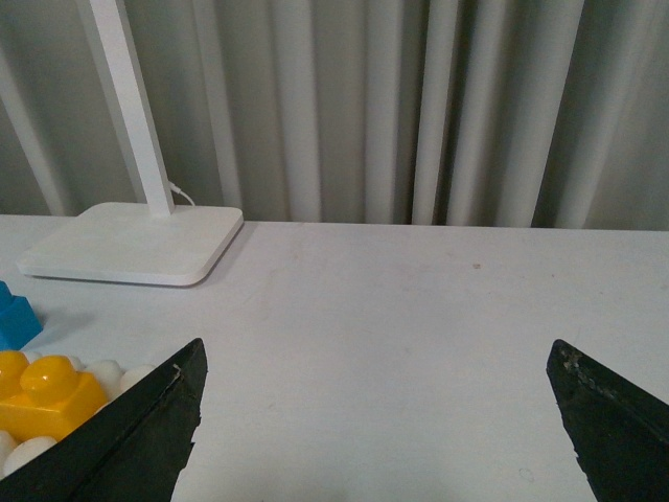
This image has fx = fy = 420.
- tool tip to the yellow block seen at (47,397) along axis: 8cm.
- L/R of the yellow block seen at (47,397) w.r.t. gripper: Left.
